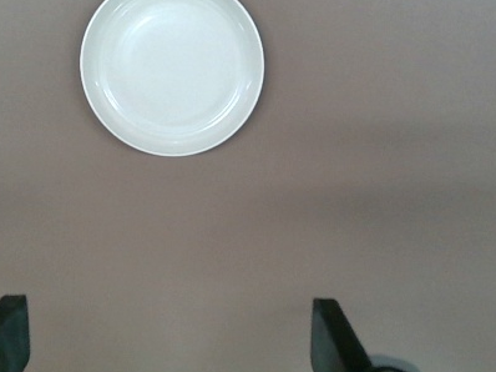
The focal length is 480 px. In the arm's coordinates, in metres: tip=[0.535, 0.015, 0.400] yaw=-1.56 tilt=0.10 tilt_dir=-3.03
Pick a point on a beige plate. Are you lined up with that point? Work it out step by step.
Beige plate: pixel (173, 64)
Spot straight below the gripper: (189, 111)
Error right in the image ≈ -0.016 m
Error up in the image ≈ 0.053 m
Image right, in the arm's axes = (cos(yaw), sin(yaw)) = (cos(-1.56), sin(-1.56)) = (0.011, -1.000)
Image up, in the arm's axes = (-sin(yaw), cos(yaw)) = (1.000, 0.011)
Move = error right · image right + error up · image up = -0.016 · (0.011, -1.000) + 0.053 · (1.000, 0.011) = (0.053, 0.017) m
Target = tip + move = (0.535, 0.015) + (0.053, 0.017) = (0.588, 0.032) m
Length of the move = √(0.053² + 0.017²) = 0.056 m
Lined up (within 0.02 m)? 0.056 ≥ 0.02, so no
